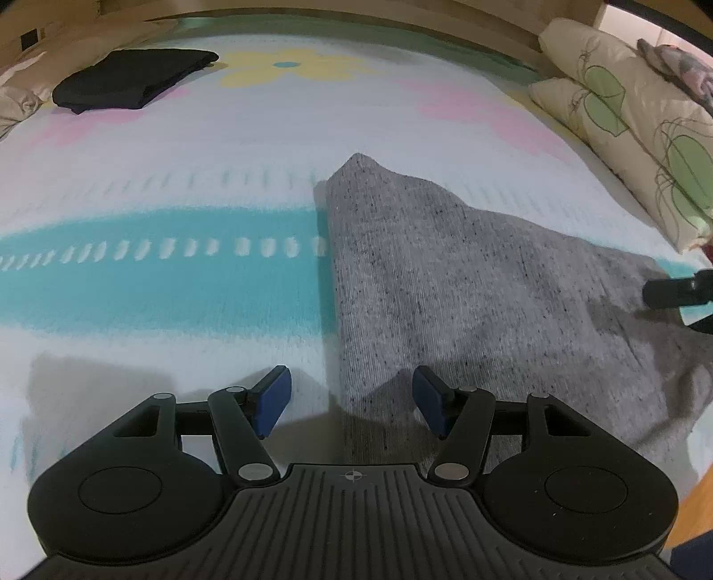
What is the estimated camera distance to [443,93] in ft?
1.440

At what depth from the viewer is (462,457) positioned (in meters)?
0.066

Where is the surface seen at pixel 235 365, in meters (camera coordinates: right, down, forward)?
(-0.049, 0.027, 0.151)

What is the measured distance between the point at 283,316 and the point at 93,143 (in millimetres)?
312

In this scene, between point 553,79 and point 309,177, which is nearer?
point 309,177

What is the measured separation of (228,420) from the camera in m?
0.084

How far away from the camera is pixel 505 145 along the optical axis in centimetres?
35.6

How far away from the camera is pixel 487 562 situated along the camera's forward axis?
3.8 cm

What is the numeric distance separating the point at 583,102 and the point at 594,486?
0.712m

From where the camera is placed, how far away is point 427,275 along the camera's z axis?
0.170 metres

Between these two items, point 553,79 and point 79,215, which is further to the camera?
point 553,79

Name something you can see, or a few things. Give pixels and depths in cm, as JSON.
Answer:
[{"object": "folded black garment", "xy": [133, 83], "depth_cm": 32.6}, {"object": "folded grey pants", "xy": [446, 277], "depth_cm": 17.2}, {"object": "patterned bedspread", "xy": [178, 147], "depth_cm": 25.8}]

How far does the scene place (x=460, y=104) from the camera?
1.366ft

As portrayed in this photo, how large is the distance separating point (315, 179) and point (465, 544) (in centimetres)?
24.9

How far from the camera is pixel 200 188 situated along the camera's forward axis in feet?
0.744

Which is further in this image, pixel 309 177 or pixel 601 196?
pixel 601 196

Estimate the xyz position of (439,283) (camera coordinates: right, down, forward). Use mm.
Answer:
(52, -12, 169)

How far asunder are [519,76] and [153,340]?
1143 mm
